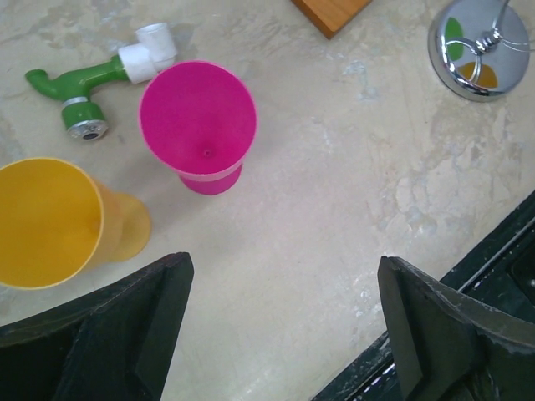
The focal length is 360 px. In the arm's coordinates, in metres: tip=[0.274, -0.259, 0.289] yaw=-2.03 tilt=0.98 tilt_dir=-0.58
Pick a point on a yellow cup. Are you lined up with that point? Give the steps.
Yellow cup: pixel (50, 225)
Spot straight below the gripper: (252, 254)
Gap right in the picture ≈ -0.166 m
Gap up in the picture ≈ 0.023 m
Picture right, in the arm's axes = (cos(yaw), sin(yaw)) = (cos(-2.03), sin(-2.03)) = (-0.443, -0.896)
Picture up, in the arm's axes = (-sin(yaw), cos(yaw)) = (0.896, -0.443)
Move = gap right * picture right + gap up * picture up = -0.166 * (-0.443, -0.896) + 0.023 * (0.896, -0.443) = (0.094, 0.139) m
New position = tip + move = (0.274, -0.259) + (0.094, 0.139) = (0.368, -0.120) m
Length of the move = sqrt(0.094^2 + 0.139^2) = 0.168 m
Lined up (within 0.02 m)? 0.168 >= 0.02, so no
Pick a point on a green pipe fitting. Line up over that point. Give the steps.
Green pipe fitting: pixel (69, 88)
Spot straight below the gripper: (252, 254)
Gap right in the picture ≈ -0.194 m
Gap up in the picture ≈ 0.169 m
Picture right, in the arm's axes = (cos(yaw), sin(yaw)) = (cos(-2.03), sin(-2.03)) = (-0.443, -0.896)
Picture up, in the arm's axes = (-sin(yaw), cos(yaw)) = (0.896, -0.443)
Move = gap right * picture right + gap up * picture up = -0.194 * (-0.443, -0.896) + 0.169 * (0.896, -0.443) = (0.237, 0.099) m
New position = tip + move = (0.274, -0.259) + (0.237, 0.099) = (0.511, -0.160) m
Length of the move = sqrt(0.237^2 + 0.099^2) = 0.257 m
Lined up before moving (within 0.02 m)? 0.257 >= 0.02, so no
